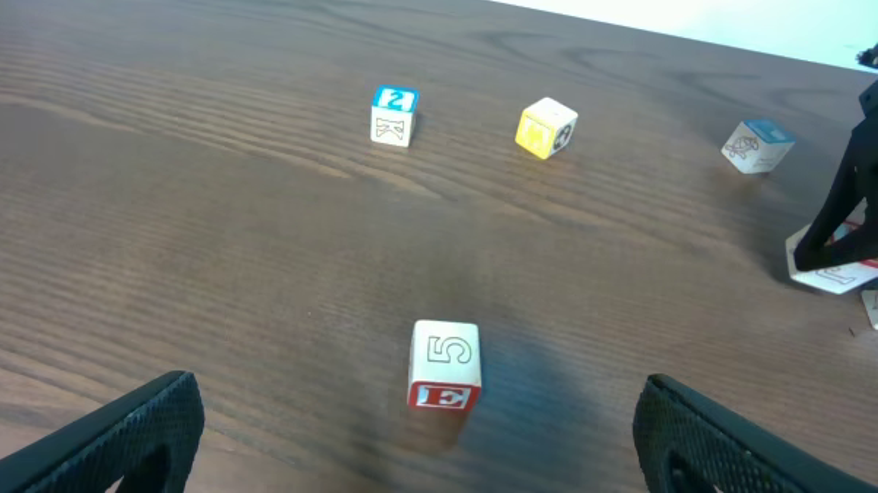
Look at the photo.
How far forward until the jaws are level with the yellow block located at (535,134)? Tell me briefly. 10.8 inches or so.
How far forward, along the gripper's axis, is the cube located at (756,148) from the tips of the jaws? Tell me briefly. About 10.9 inches, forward only.
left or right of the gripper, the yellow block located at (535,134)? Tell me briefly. right
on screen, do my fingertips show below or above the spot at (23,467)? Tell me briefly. In the 2D image, the fingertips are above the spot at (23,467).
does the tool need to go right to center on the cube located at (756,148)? yes
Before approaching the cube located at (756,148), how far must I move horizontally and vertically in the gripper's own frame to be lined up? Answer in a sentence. It's 10.2 inches right and 1.1 inches down in the gripper's frame.
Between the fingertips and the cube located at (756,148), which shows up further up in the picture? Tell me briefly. In the picture, the cube located at (756,148) appears further up.
